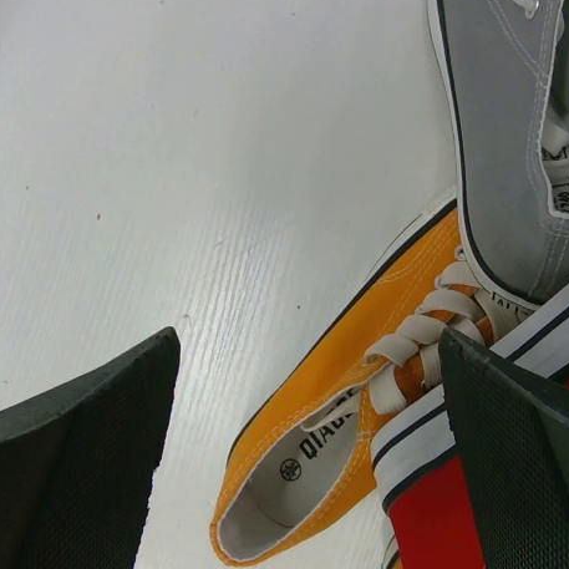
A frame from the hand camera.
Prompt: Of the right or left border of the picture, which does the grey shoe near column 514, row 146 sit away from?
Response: Left

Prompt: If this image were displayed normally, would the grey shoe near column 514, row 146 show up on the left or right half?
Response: Right

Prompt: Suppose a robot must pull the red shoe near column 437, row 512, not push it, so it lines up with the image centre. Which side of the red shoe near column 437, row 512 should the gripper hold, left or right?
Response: Left

